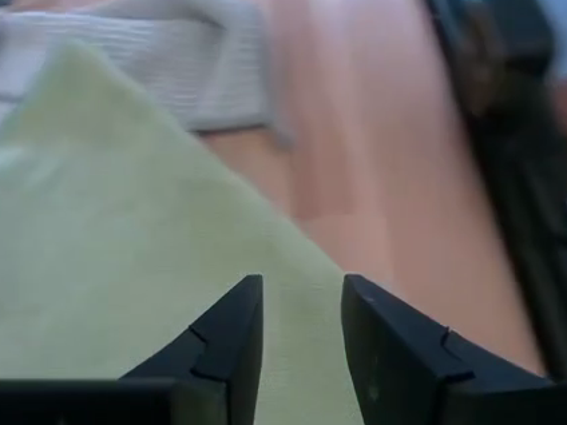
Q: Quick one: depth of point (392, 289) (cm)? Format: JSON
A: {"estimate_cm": 20.8}
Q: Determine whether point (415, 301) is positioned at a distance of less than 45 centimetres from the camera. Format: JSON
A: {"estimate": true}
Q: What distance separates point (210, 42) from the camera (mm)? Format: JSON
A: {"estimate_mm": 309}
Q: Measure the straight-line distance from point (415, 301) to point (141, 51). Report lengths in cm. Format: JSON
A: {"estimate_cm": 26.2}
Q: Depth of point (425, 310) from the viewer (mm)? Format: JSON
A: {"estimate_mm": 200}
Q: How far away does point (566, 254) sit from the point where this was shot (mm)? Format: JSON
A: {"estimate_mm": 195}
